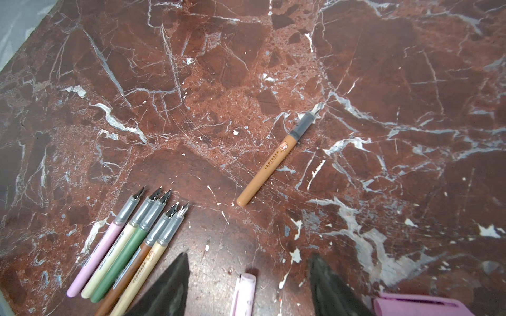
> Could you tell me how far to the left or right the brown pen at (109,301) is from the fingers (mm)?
Left: 130 millimeters.
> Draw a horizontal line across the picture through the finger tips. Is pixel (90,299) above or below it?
Below.
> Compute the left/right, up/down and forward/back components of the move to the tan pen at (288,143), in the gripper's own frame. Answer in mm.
Right: 43 millimeters, up: 23 millimeters and forward: 99 millimeters.
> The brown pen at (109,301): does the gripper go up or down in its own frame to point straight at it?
Down.
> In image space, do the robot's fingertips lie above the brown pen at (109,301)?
Yes.
